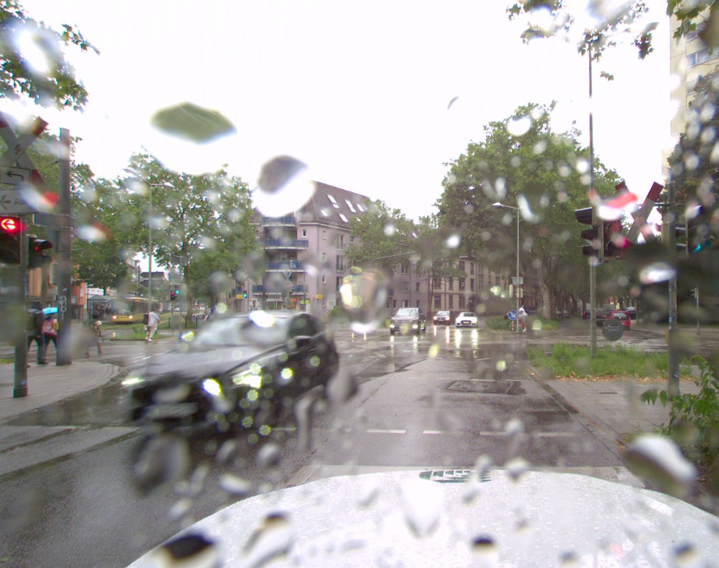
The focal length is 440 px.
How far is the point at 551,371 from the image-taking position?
28.3ft

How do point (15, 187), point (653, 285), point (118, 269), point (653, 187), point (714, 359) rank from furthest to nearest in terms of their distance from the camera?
point (118, 269) → point (653, 285) → point (15, 187) → point (653, 187) → point (714, 359)

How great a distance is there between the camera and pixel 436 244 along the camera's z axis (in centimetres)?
6336

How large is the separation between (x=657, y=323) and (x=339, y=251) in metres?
38.2

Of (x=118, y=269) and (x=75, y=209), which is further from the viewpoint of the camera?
(x=118, y=269)

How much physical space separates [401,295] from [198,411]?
6202cm

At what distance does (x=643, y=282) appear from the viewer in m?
35.4

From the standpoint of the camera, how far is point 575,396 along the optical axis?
6597 mm

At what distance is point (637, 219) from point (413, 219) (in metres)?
52.7

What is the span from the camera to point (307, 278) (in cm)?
5598

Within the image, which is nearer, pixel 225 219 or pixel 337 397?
pixel 337 397

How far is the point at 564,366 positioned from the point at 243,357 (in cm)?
681

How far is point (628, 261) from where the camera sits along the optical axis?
6303 millimetres

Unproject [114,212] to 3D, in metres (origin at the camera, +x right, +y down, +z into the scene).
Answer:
(-17.26, -5.07, 36.54)

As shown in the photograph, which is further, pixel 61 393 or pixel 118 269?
pixel 118 269

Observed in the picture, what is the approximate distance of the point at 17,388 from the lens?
10.1 meters

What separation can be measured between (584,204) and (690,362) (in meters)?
4.69

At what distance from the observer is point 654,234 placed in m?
6.26

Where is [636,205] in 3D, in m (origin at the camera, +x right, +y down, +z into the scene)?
(4.44, -1.27, 6.33)

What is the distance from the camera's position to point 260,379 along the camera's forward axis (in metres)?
5.92

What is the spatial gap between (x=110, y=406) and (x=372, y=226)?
49.0m

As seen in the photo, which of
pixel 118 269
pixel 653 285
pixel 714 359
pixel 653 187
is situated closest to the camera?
pixel 714 359

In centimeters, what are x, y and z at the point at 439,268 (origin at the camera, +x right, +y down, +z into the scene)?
(1185, -224, 6212)
